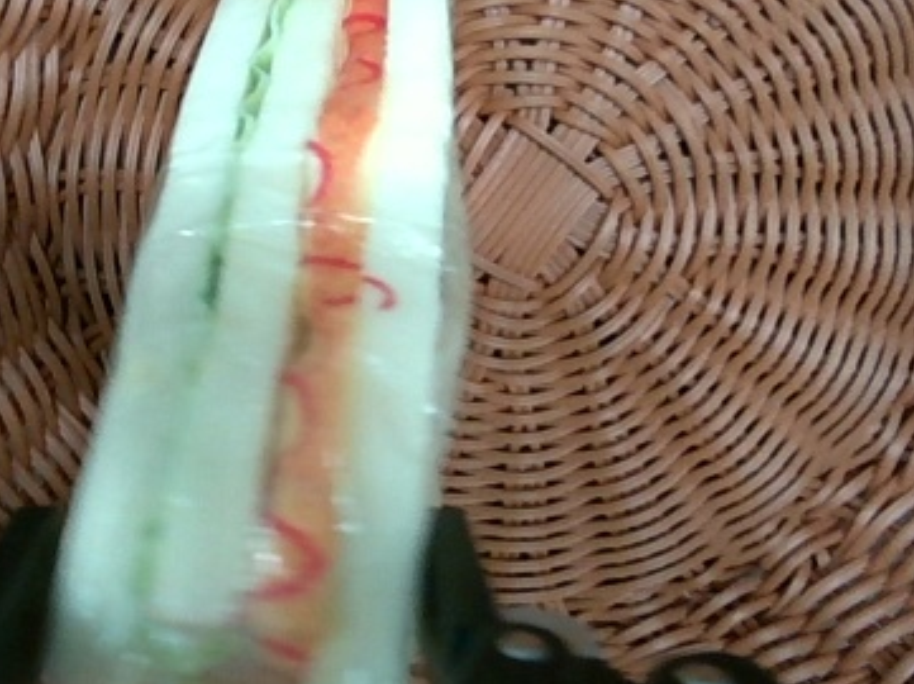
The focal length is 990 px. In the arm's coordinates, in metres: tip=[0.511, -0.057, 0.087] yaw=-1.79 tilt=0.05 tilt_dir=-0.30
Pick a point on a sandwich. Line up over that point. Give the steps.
Sandwich: at (287, 348)
Where the gripper would land: (245, 550)
Error right in the image ≈ 0.008 m
Error up in the image ≈ 0.039 m
Image right, in the arm's axes = (cos(yaw), sin(yaw)) = (cos(-1.79), sin(-1.79)) = (-0.217, -0.976)
Image up, in the arm's axes = (-sin(yaw), cos(yaw)) = (0.976, -0.217)
Move = error right × image right + error up × image up = 0.008 × (-0.217, -0.976) + 0.039 × (0.976, -0.217) = (0.036, -0.016) m
Target = tip + move = (0.511, -0.057) + (0.036, -0.016) = (0.547, -0.073) m
Length of the move = √(0.036² + (-0.016)²) = 0.039 m
Lined up to begin with (within 0.02 m)? 0.039 ≥ 0.02, so no
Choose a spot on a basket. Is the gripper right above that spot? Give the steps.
Basket: at (745, 97)
Where the gripper would land: (245, 550)
Error right in the image ≈ 0.110 m
Error up in the image ≈ 0.076 m
Image right, in the arm's axes = (cos(yaw), sin(yaw)) = (cos(-1.79), sin(-1.79)) = (-0.217, -0.976)
Image up, in the arm's axes = (-sin(yaw), cos(yaw)) = (0.976, -0.217)
Move = error right × image right + error up × image up = 0.110 × (-0.217, -0.976) + 0.076 × (0.976, -0.217) = (0.050, -0.124) m
Target = tip + move = (0.511, -0.057) + (0.050, -0.124) = (0.561, -0.181) m
Length of the move = √(0.050² + (-0.124)²) = 0.134 m
Lined up (within 0.02 m)? 0.134 ≥ 0.02, so no
